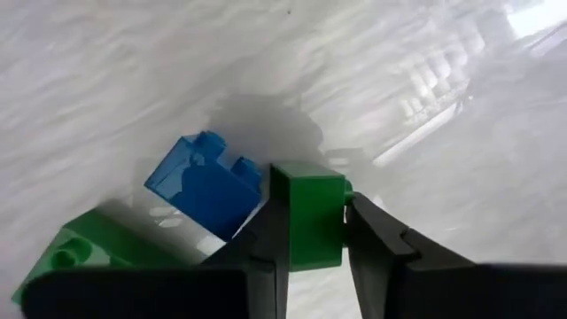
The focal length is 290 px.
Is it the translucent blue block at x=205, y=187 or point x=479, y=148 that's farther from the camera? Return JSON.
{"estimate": "point x=479, y=148"}
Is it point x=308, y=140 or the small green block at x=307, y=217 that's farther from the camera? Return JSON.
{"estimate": "point x=308, y=140"}
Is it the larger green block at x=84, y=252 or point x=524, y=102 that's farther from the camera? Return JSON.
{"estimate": "point x=524, y=102"}
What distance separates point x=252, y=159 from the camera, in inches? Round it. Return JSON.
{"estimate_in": 5}
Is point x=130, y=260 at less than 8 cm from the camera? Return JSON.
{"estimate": false}
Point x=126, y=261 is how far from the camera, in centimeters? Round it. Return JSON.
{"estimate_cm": 10}
